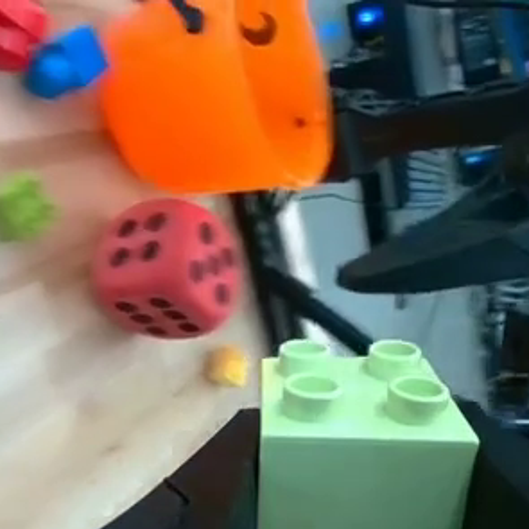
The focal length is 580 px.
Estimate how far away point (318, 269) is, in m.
0.865
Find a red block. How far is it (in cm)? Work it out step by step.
Pixel: (165, 260)
Opposite edges: (92, 268), (239, 268)
Apparent size = 239 - 92 = 147 px
Physical size ≈ 10.8 cm
Distance = focal length · physical size / apparent size = 580 · 10.8 / 147 = 42.6 cm
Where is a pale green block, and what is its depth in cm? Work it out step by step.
Pixel: (368, 454)
Opposite edges: (260, 445), (477, 445)
Apparent size = 477 - 260 = 217 px
Physical size ≈ 3.2 cm
Distance = focal length · physical size / apparent size = 580 · 3.2 / 217 = 8.6 cm
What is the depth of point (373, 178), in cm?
102.9
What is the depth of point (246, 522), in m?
0.079
